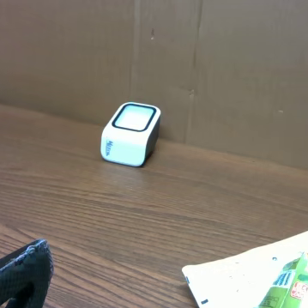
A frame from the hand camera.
### If I wanted my jaws lined up with the tube at (286, 288), how far would I slide sideways? Roughly is fine.
The sideways correction needed to align the end effector with the tube at (286, 288) is 9 cm right.

### up or down, tool frame, gripper line to the tube at (286, 288), how far
Roughly is fine.
Aligning the fingers with the tube at (286, 288), as seen in the wrist camera, takes a vertical move of 14 cm down.

### What forward advance puts the fingertips level with the tube at (286, 288)? Roughly is fine.
Along the tool axis, the tube at (286, 288) sits beyond the tool tip by 10 cm.

